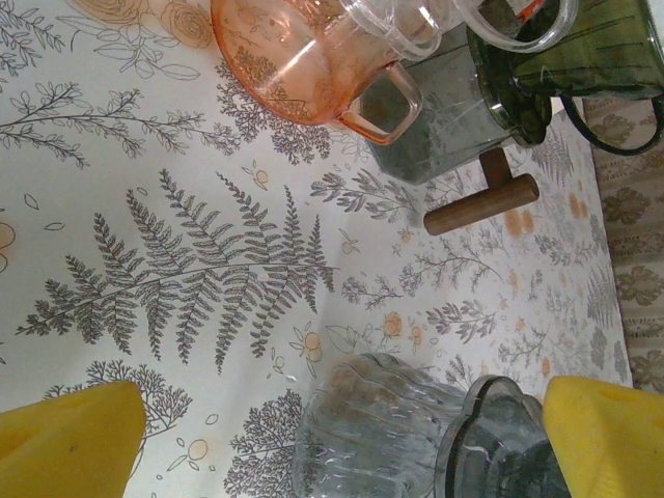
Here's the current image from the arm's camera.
### how far away is the spot at pixel <495, 322> from the camera in this shot
381 millimeters

### how far away is the spot at pixel <70, 317> from the camera in this shot
160 millimeters

### how far away is the spot at pixel <37, 101> from the camera in this shot
166 millimeters

### how far away is the spot at pixel <415, 185> from the camera in this shot
326 millimeters

